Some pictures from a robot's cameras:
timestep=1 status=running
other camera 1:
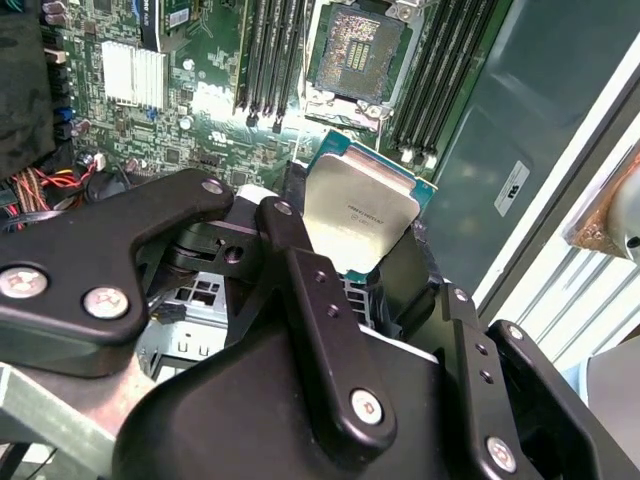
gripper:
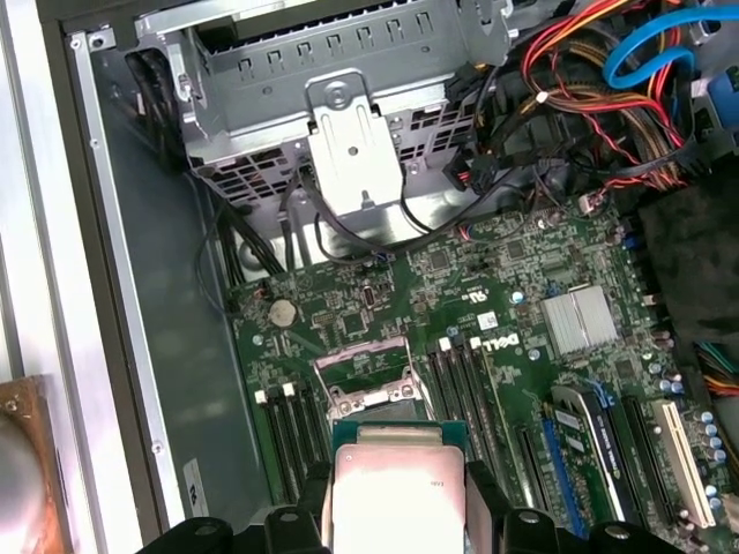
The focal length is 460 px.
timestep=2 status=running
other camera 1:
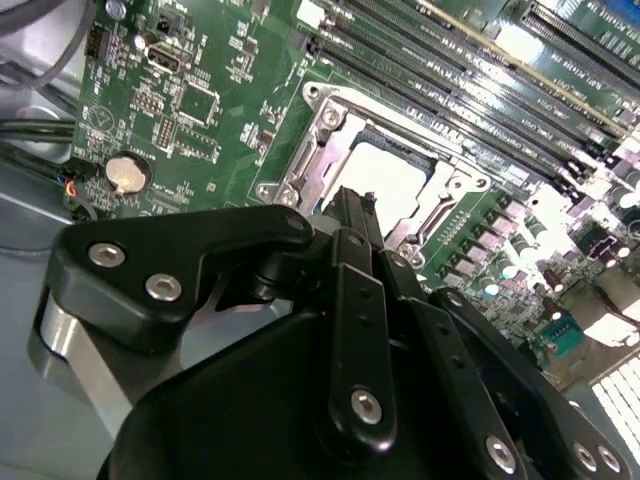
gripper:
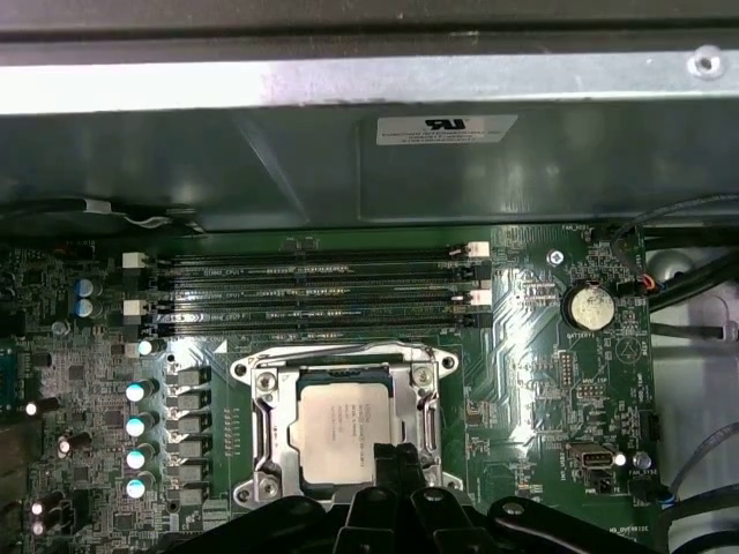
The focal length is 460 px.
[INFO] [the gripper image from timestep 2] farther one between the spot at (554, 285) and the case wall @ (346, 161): The spot at (554, 285).
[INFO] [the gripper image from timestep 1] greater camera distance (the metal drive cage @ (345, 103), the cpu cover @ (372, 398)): The cpu cover.
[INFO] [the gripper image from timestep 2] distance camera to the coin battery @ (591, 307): 206 mm.
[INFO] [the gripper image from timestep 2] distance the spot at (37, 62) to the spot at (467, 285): 171 mm.
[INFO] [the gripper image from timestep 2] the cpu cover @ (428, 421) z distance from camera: 201 mm.
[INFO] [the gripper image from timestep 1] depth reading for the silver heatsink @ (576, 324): 331 mm.
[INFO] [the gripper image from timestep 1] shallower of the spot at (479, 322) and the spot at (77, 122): The spot at (77, 122).
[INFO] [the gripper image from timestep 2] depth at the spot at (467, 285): 205 mm.
